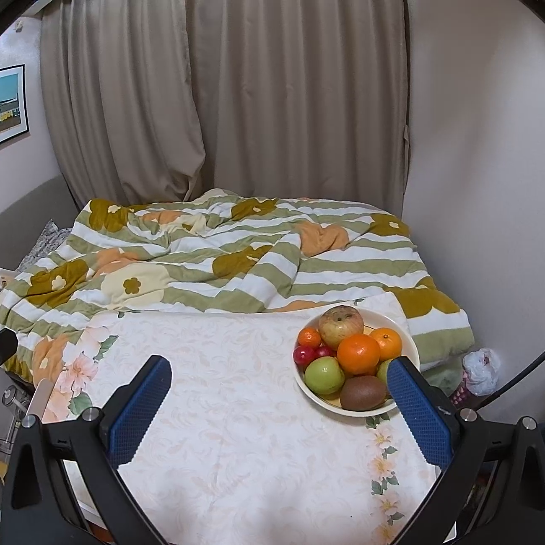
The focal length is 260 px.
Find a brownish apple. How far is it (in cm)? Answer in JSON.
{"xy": [340, 325], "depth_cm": 36.2}
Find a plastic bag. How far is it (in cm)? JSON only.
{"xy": [481, 369], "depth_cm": 58.8}
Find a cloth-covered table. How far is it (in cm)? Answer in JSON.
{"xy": [235, 420], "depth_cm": 32.1}
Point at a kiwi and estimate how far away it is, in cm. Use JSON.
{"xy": [363, 393], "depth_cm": 29.4}
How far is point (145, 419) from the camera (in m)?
0.08
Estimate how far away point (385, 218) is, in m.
1.11
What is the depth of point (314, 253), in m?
0.94
